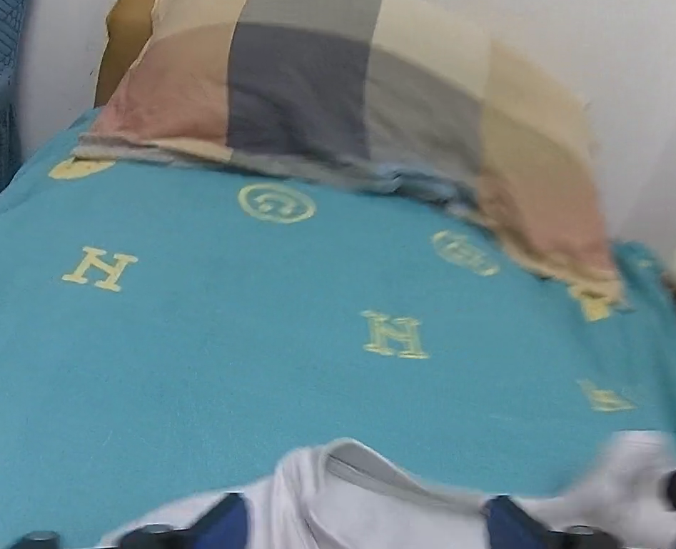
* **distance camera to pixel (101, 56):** 79.6 cm
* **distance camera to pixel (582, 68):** 92.1 cm
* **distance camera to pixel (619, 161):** 103.8 cm
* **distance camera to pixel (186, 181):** 49.7 cm
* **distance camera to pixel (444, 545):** 20.4 cm
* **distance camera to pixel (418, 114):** 65.3 cm
